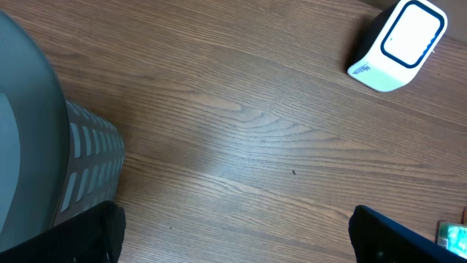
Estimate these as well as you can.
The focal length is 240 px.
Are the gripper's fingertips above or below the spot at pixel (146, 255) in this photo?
In the photo, the gripper's fingertips are above the spot at pixel (146, 255).
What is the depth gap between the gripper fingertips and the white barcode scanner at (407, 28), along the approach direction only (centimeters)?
Around 31.9 centimeters to go.
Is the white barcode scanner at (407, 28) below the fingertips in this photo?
No.
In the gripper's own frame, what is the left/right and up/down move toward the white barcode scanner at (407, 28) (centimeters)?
You'd move 26.3 centimeters to the right and 5.6 centimeters up.
